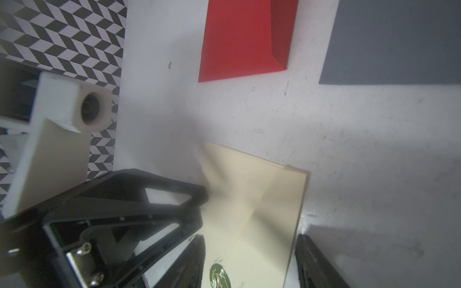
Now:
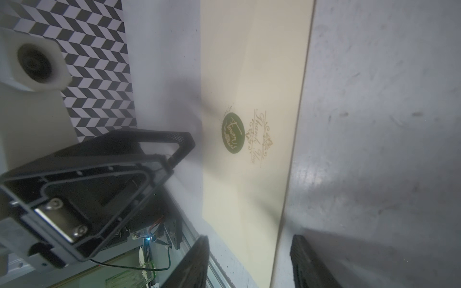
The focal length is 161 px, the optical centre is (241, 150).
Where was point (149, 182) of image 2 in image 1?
moved
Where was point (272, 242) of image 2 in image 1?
out of view
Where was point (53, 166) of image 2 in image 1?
moved
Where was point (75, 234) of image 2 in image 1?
moved
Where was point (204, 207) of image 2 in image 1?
out of view
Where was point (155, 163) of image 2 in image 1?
moved
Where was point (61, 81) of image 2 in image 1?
moved
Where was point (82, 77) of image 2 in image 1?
hidden
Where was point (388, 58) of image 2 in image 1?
out of view
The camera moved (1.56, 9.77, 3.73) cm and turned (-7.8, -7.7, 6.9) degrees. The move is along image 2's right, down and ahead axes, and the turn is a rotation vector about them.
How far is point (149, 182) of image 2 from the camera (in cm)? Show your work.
Same point in image 1: it moved, so can't triangulate
Estimated depth: about 11.7 cm
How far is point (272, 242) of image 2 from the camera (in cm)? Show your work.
Same point in image 1: out of view, so can't triangulate
Estimated depth: about 11.3 cm
